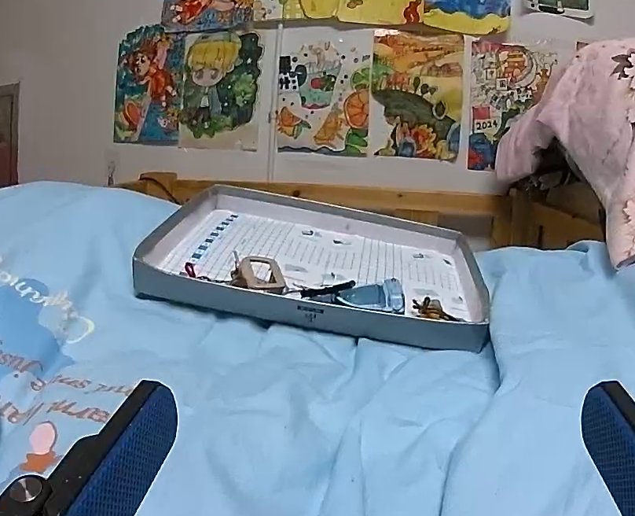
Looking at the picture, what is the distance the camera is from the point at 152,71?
1.354 metres

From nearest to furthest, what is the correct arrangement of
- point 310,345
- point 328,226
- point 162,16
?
point 310,345 → point 328,226 → point 162,16

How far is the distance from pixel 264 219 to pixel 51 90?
128.1 cm

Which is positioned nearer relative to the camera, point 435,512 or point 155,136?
point 435,512

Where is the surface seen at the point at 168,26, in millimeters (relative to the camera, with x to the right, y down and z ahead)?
(-473, -699, 1317)

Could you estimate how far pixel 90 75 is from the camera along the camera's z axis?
1.392 metres

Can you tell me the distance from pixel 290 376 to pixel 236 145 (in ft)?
3.643

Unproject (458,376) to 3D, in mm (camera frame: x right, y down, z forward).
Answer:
(102, 88, 339)

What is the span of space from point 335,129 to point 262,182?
25.4cm

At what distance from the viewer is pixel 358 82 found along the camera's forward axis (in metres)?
1.267

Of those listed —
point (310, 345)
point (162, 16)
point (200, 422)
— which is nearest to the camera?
point (200, 422)

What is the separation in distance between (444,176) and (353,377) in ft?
3.383

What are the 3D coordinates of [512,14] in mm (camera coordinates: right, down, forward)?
(529, -683, 1150)

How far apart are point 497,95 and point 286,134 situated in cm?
59.6

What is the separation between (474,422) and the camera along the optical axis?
0.286 meters

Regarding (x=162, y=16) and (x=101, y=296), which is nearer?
(x=101, y=296)

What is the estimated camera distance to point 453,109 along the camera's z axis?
123.9 cm

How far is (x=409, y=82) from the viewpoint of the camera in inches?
48.97

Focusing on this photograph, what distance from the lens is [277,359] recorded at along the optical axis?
380 mm

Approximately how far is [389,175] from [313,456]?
112.1 cm

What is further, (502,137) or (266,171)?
(266,171)

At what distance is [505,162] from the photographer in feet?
3.609

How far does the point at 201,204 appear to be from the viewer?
615 mm
